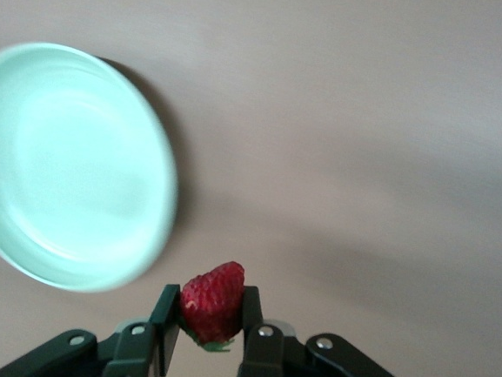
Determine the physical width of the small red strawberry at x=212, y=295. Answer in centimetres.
2.6 centimetres
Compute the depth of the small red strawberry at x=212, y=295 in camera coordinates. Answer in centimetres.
13.6 centimetres
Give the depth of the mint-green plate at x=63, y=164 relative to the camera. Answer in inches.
11.3 inches
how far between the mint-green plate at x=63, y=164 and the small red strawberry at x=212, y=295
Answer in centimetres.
21.3 centimetres
